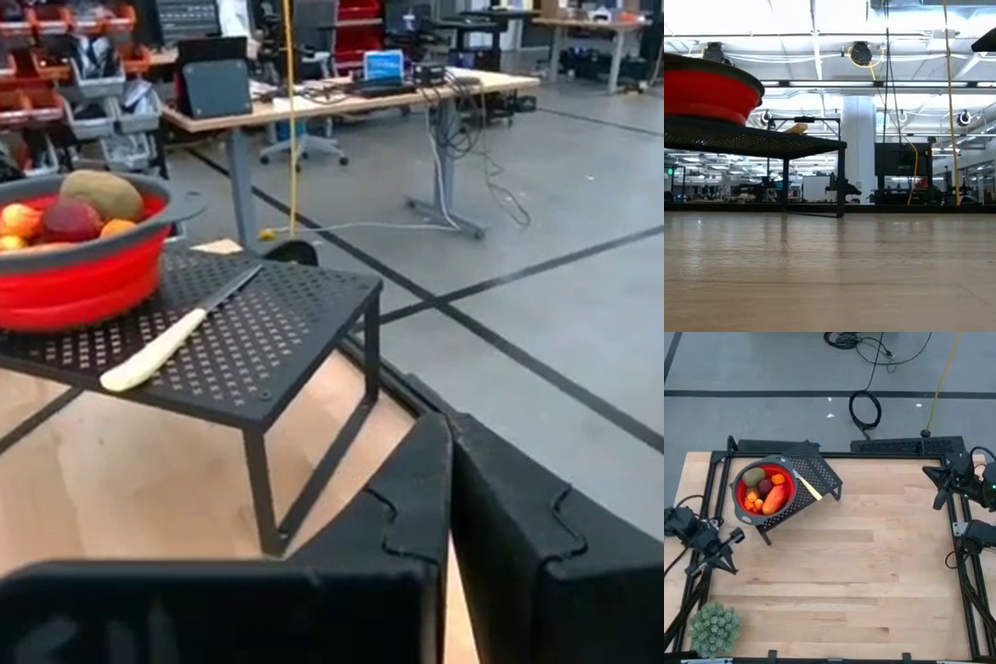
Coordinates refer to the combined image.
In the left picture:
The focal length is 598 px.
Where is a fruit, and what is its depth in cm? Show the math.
Position in the image: (68, 208)
Edge pixels: (43, 220), (102, 220)
Apparent size = 102 - 43 = 59 px
Actual size ≈ 4.5 cm
Distance = focal length × actual size / apparent size = 598 × 4.5 / 59 = 45.6 cm
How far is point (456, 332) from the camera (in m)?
2.380
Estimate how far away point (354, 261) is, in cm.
299.1
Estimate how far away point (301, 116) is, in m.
2.393
